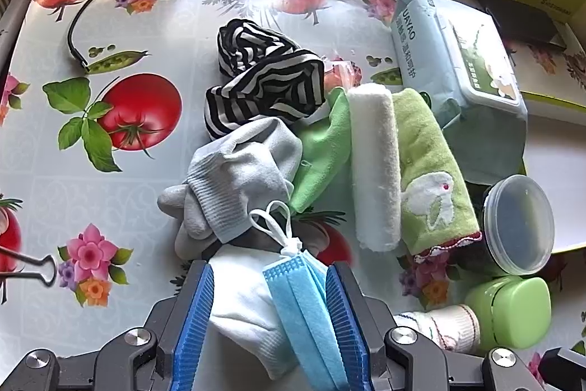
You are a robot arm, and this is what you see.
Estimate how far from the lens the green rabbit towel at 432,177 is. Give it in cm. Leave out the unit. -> 20.3
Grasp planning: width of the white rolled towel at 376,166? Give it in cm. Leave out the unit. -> 3.0
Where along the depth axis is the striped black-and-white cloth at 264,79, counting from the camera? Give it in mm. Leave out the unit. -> 227
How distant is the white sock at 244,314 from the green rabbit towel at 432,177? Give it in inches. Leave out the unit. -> 5.6
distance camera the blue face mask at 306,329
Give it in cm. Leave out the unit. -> 16.6
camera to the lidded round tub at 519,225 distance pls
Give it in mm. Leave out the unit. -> 191
